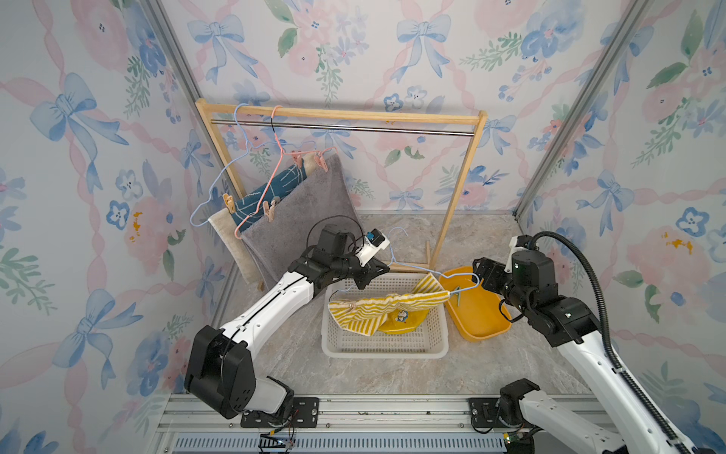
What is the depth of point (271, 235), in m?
0.715
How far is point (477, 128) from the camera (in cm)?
58.1
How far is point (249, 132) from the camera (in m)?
0.985
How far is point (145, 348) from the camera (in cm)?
69.4
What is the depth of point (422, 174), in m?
1.126
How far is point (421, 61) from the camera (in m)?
0.824
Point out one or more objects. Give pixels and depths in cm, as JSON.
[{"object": "metal hanging rod", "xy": [224, 122], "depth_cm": 63.2}, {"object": "grey terry towel", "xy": [323, 200], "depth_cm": 85.0}, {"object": "pink wire hanger", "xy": [258, 211], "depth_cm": 65.5}, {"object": "wooden clothes rack frame", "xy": [204, 108], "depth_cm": 60.3}, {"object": "orange clothespin", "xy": [228, 200], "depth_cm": 66.6}, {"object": "beige towel", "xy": [224, 224], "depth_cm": 71.3}]
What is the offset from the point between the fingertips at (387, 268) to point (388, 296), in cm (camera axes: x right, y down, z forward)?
-0.3, 6.7, -4.9
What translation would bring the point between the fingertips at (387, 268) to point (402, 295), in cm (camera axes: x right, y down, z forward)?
3.4, 6.2, -6.3
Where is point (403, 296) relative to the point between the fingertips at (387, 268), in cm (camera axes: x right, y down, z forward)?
3.5, 6.4, -6.4
